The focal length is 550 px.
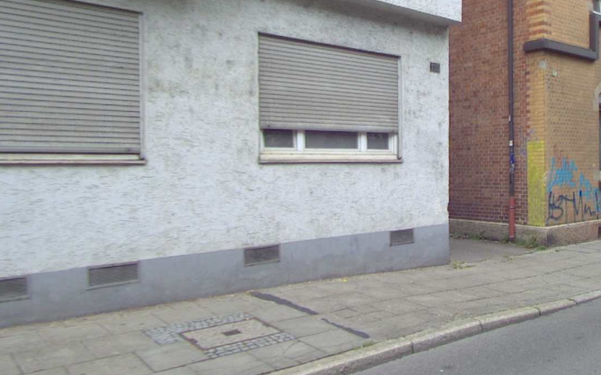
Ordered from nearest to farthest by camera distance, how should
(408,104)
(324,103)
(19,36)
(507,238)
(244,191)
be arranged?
(19,36) < (244,191) < (324,103) < (408,104) < (507,238)

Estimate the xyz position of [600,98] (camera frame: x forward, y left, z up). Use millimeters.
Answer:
(11623, -6757, 1926)

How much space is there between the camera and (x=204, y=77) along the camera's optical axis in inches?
249

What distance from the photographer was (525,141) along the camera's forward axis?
10.9 meters

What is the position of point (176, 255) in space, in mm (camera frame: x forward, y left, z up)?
(6221, 1340, -723)

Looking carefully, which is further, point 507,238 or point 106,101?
point 507,238

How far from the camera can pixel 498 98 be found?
1137 cm

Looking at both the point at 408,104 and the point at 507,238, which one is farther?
the point at 507,238

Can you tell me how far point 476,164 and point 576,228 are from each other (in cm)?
247

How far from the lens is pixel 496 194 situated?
37.7 feet

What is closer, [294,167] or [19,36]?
[19,36]

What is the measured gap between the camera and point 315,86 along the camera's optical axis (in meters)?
7.26

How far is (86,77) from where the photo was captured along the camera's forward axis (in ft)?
18.6

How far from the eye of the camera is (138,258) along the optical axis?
599cm

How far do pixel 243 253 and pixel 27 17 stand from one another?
10.6 feet

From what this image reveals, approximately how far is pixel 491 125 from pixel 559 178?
1.81 metres

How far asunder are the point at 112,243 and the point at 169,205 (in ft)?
2.29

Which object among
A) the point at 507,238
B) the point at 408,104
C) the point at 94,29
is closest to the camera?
the point at 94,29

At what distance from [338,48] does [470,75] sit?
5.65 meters

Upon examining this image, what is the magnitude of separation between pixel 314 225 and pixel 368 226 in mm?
958

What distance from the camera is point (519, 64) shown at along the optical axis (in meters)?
10.9

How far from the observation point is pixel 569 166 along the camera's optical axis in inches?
431

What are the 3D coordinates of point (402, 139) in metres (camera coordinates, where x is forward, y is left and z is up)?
(8.18, -1.56, 0.71)
